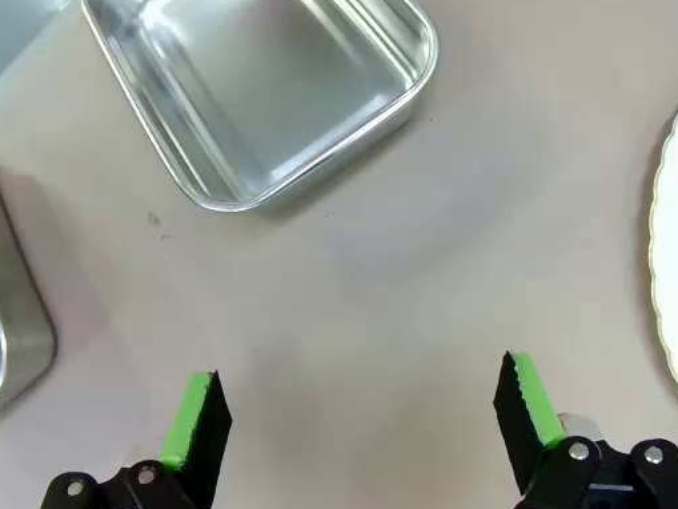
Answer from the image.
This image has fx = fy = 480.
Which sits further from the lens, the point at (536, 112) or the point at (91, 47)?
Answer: The point at (91, 47)
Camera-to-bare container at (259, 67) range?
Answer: 25.1cm
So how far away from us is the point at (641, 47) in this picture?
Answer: 22.4cm
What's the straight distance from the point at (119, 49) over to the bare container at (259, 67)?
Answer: 7.8cm
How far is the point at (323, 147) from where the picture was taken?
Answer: 24.3cm
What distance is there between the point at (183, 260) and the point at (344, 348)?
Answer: 9.9cm
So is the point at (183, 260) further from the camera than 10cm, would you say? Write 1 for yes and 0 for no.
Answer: 1
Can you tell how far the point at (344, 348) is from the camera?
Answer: 23.9cm
